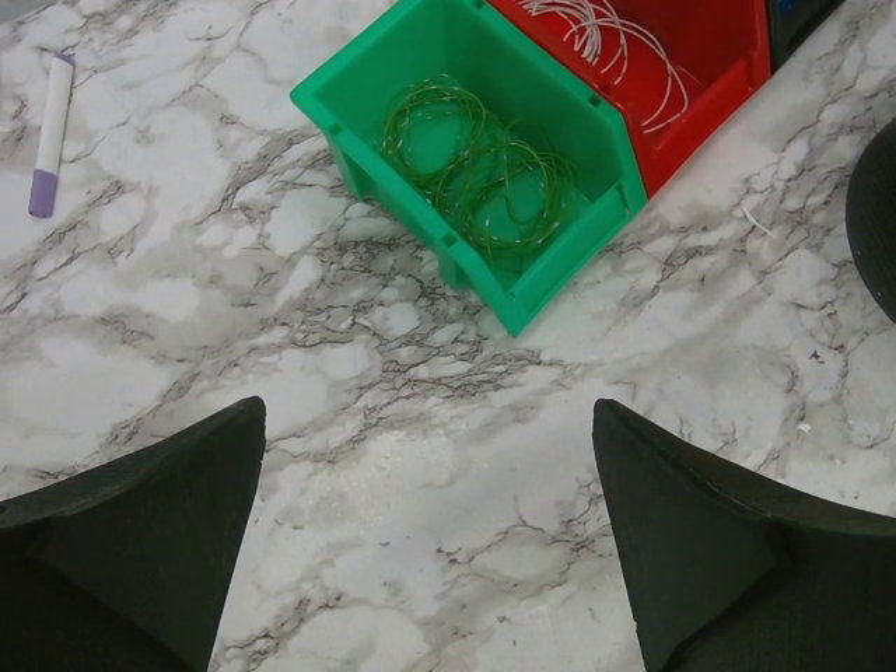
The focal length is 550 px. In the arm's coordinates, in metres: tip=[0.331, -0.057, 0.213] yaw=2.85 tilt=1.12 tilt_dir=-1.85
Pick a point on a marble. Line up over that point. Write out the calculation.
Marble: at (430, 532)
Spot straight below the gripper: (449, 449)
Offset right in the picture ~ -0.011 m
Offset up in the picture ~ -0.049 m
Picture right, in the arm's axes = (cos(yaw), sin(yaw)) = (cos(2.85), sin(2.85)) = (-0.958, 0.287)
Picture up, in the arm's axes = (-sin(yaw), cos(yaw)) = (-0.287, -0.958)
Move = offset right * picture right + offset up * picture up = -0.011 * (-0.958, 0.287) + (-0.049) * (-0.287, -0.958) = (0.025, 0.044) m
Target = tip + move = (0.331, -0.057) + (0.025, 0.044) = (0.356, -0.013) m
Length of the move = sqrt(0.025**2 + 0.044**2) = 0.051 m
Lined up to begin with (within 0.02 m)? 0.051 >= 0.02, so no
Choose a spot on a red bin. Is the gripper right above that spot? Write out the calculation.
Red bin: at (714, 41)
Spot straight below the gripper: (449, 449)
Offset right in the picture ~ 0.173 m
Offset up in the picture ~ 0.255 m
Picture right, in the arm's axes = (cos(yaw), sin(yaw)) = (cos(2.85), sin(2.85)) = (-0.958, 0.287)
Picture up, in the arm's axes = (-sin(yaw), cos(yaw)) = (-0.287, -0.958)
Move = offset right * picture right + offset up * picture up = 0.173 * (-0.958, 0.287) + 0.255 * (-0.287, -0.958) = (-0.239, -0.195) m
Target = tip + move = (0.331, -0.057) + (-0.239, -0.195) = (0.092, -0.252) m
Length of the move = sqrt((-0.239)**2 + (-0.195)**2) = 0.308 m
Lined up (within 0.02 m)? 0.308 >= 0.02, so no
